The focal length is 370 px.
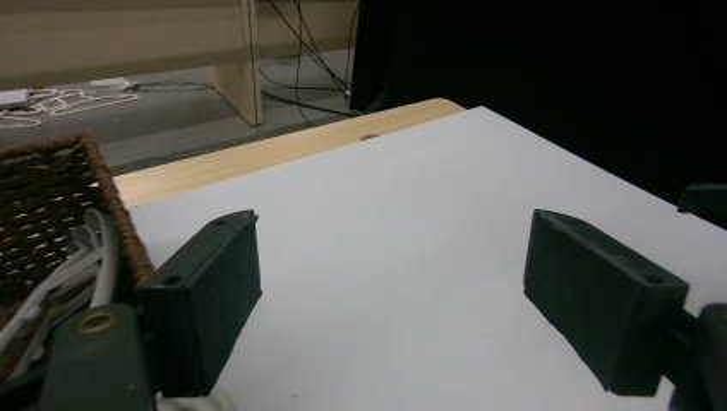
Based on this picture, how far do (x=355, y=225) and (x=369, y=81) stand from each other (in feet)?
4.320

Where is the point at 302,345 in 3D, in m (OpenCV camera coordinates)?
(-0.049, 0.113, 0.299)

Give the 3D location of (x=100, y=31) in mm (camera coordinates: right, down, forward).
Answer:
(-923, -611, 1293)

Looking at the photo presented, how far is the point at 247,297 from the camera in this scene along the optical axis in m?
0.088

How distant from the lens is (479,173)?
525 mm

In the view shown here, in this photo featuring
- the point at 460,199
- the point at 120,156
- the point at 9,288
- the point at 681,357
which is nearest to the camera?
the point at 681,357

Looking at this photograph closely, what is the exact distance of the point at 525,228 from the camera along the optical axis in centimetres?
44.5

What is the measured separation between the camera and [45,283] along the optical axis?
27.2cm

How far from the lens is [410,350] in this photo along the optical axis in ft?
1.009

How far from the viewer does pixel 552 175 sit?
1.785 feet

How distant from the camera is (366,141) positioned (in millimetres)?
557

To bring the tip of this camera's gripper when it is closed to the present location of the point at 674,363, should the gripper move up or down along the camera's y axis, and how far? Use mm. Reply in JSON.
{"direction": "down", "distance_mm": 20}

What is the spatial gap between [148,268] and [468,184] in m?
0.404

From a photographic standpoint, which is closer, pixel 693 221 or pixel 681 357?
pixel 681 357

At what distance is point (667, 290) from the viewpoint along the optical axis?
6.4 cm

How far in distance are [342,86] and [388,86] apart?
75.8cm

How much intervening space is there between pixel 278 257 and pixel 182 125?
1691 millimetres

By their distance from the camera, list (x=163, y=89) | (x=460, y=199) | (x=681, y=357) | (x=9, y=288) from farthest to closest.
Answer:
(x=163, y=89) > (x=460, y=199) > (x=9, y=288) > (x=681, y=357)

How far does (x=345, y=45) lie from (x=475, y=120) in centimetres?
140.9

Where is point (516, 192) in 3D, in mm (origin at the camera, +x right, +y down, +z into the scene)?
(206, -17, 499)

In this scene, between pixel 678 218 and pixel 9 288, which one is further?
pixel 678 218

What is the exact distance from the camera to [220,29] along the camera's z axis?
4.989ft

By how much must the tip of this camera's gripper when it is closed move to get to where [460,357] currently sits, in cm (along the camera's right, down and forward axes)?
(7.1, 11.9, 19.5)

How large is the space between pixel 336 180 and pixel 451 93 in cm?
97.8

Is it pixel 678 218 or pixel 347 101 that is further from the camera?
pixel 347 101

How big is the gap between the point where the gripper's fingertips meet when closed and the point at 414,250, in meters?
0.289

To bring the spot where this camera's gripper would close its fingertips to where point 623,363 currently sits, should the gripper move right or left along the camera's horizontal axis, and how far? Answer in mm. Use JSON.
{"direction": "right", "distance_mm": 40}
